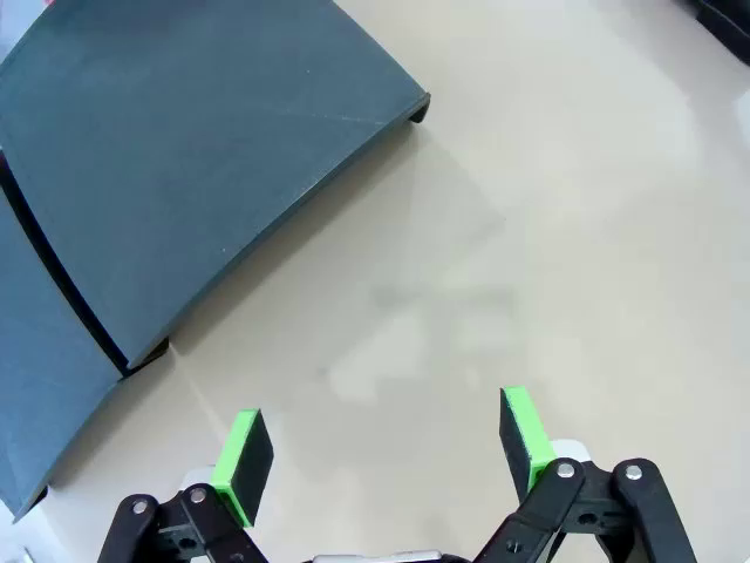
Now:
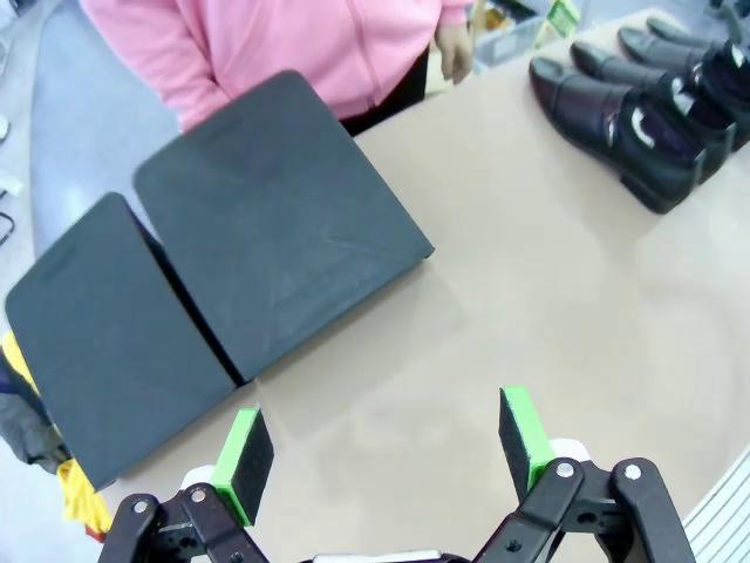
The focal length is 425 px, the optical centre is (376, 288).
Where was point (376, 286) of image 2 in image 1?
[327, 172]
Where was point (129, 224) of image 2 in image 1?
out of view
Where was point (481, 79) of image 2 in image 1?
out of view
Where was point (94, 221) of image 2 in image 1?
out of view
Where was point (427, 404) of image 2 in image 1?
[440, 365]
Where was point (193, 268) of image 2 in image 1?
[53, 195]
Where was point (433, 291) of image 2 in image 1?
[436, 174]
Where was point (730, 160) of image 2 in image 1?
out of view
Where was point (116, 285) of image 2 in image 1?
out of view
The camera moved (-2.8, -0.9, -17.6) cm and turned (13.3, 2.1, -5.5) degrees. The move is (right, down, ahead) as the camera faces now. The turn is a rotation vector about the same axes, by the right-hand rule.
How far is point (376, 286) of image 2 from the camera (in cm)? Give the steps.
In image 1: (327, 172)
Lens distortion: small
Without the rotation = (327, 172) rotated by (-13.3, -2.1, 5.5) degrees = (320, 268)
Disparity in x = 320 - 376 = -56 px
Pixels from centre = 320 - 376 = -56 px
Depth = (focal length * move right - pixels from centre * move ahead) / disparity = (425 * (-2.8) - (-56) * (-17.6)) / (-56) = (-1190 - 985.6) / (-56) = -2175.6 / (-56) = 38.9 cm
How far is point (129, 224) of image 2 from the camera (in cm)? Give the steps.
In image 1: out of view, so can't triangulate
Depth: about 38.3 cm
